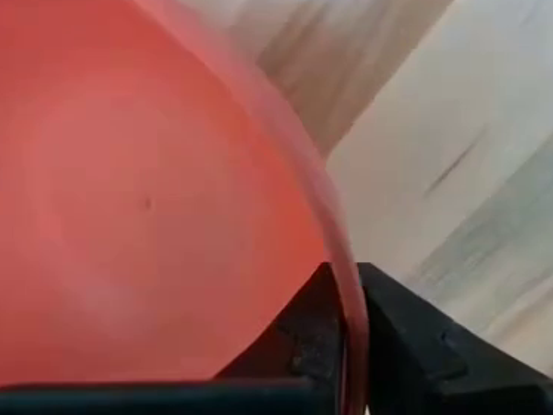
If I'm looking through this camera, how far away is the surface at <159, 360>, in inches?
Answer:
About 5.7 in.
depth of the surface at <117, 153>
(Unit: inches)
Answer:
Close to 5.3 in.
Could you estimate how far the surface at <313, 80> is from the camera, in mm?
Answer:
Close to 139 mm.
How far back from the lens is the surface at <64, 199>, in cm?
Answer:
The surface at <64, 199> sits about 14.3 cm away.
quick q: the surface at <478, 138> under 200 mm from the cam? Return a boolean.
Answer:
True
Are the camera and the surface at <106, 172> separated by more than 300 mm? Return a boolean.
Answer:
False
